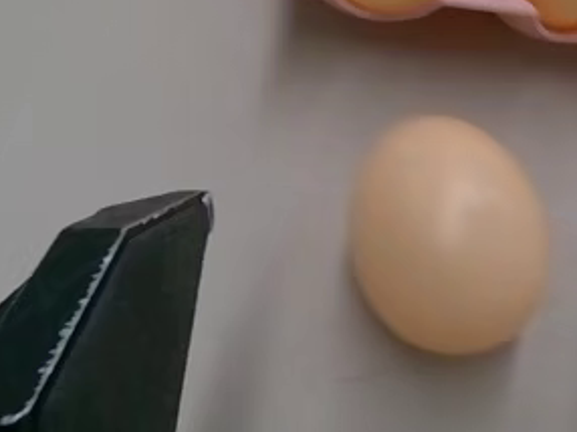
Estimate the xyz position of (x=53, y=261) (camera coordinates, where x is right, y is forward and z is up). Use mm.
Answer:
(-20, 74, -4)

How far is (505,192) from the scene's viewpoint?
0.476 feet

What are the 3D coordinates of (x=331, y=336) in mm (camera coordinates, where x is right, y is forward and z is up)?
(9, 161, -24)

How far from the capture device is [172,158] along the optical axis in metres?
0.172

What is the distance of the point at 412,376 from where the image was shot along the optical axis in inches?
6.29

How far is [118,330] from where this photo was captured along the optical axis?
73mm

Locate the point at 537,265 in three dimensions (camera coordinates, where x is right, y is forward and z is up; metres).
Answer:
(0.047, 0.146, -0.009)

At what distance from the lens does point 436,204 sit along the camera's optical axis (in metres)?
0.144

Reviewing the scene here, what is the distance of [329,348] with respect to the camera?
16.0 centimetres

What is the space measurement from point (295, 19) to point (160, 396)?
125mm

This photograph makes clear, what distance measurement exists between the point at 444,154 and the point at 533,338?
46 millimetres

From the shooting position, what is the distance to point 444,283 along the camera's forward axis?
141mm

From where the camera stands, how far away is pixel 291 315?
0.532 feet

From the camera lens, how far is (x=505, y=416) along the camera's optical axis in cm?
15.8
